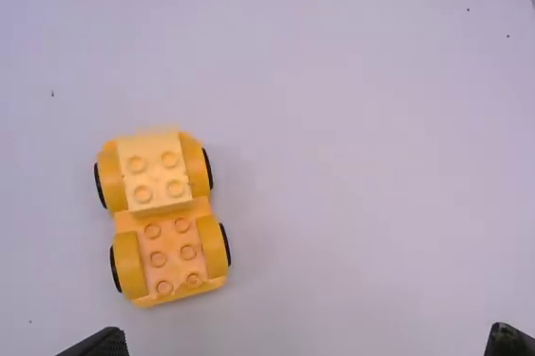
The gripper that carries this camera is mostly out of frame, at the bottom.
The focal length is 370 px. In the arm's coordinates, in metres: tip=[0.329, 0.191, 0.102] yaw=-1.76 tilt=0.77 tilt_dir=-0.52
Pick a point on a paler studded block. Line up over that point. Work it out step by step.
Paler studded block: pixel (156, 172)
Going straight down, the gripper lands at: (237, 326)
Offset right in the picture ≈ -0.050 m
Offset up in the picture ≈ 0.078 m
Picture right, in the arm's axes = (cos(yaw), sin(yaw)) = (cos(-1.76), sin(-1.76)) = (-0.188, -0.982)
Picture up, in the arm's axes = (-sin(yaw), cos(yaw)) = (0.982, -0.188)
Move = offset right * picture right + offset up * picture up = -0.050 * (-0.188, -0.982) + 0.078 * (0.982, -0.188) = (0.086, 0.034) m
New position = tip + move = (0.329, 0.191) + (0.086, 0.034) = (0.415, 0.225) m
Length of the move = sqrt(0.086^2 + 0.034^2) = 0.092 m
Lined up before the move (within 0.02 m)? 0.092 >= 0.02, so no
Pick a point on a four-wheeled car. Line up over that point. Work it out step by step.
Four-wheeled car: pixel (160, 252)
Going straight down, the gripper lands at: (237, 326)
Offset right in the picture ≈ -0.046 m
Offset up in the picture ≈ 0.039 m
Picture right, in the arm's axes = (cos(yaw), sin(yaw)) = (cos(-1.76), sin(-1.76)) = (-0.188, -0.982)
Picture up, in the arm's axes = (-sin(yaw), cos(yaw)) = (0.982, -0.188)
Move = offset right * picture right + offset up * picture up = -0.046 * (-0.188, -0.982) + 0.039 * (0.982, -0.188) = (0.047, 0.038) m
New position = tip + move = (0.329, 0.191) + (0.047, 0.038) = (0.376, 0.229) m
Length of the move = sqrt(0.047^2 + 0.038^2) = 0.060 m
Lined up before the move (within 0.02 m)? 0.060 >= 0.02, so no
